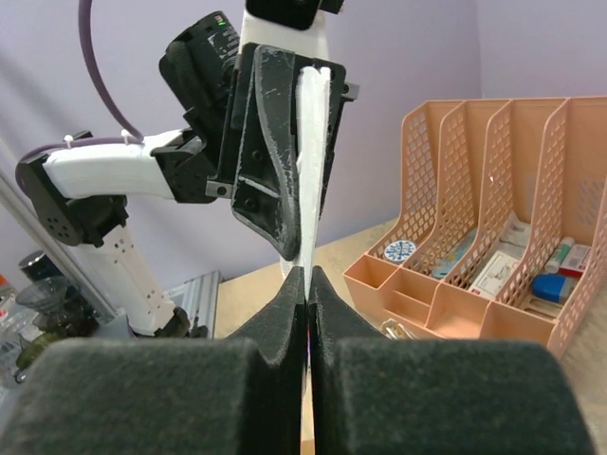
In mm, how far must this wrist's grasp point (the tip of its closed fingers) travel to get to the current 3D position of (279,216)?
49

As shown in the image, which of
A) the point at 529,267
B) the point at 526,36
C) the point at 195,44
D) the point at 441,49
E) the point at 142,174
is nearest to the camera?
the point at 195,44

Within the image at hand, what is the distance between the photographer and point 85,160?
412 millimetres

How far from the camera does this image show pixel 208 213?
2.912 ft

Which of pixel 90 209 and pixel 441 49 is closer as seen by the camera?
pixel 90 209

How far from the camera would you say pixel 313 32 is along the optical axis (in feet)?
0.75

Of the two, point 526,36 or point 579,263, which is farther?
point 526,36

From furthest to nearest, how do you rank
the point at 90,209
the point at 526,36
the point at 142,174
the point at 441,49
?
the point at 441,49
the point at 526,36
the point at 90,209
the point at 142,174

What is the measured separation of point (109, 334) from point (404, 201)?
76.5cm

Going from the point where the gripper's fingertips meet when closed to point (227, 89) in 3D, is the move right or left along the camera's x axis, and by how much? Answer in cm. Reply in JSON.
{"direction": "left", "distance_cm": 6.2}

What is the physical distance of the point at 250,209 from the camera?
234 mm

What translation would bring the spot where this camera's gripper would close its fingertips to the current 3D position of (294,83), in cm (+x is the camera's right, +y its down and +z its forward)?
(-0.8, -10.2, 6.5)

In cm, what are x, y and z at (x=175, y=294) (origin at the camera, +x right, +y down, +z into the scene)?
(-34.4, 15.9, 95.3)

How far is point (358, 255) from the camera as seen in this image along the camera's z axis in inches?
33.49

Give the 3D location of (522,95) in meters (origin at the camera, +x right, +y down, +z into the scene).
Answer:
(0.411, -0.265, 0.712)

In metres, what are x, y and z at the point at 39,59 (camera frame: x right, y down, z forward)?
(-0.507, -0.324, 0.689)

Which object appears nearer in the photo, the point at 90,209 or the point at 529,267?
the point at 90,209

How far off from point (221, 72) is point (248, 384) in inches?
11.09

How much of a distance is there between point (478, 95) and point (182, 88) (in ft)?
2.46

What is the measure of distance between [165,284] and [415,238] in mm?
649

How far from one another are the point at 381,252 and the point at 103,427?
705 mm

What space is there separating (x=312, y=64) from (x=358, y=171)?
0.68 meters

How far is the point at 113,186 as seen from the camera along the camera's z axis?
418mm

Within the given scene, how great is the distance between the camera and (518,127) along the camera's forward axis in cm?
60.0

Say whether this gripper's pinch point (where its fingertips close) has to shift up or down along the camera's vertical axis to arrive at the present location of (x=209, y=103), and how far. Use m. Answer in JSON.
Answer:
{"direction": "up", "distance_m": 0.118}

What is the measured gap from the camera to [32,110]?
73.2cm

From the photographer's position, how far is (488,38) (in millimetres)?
747
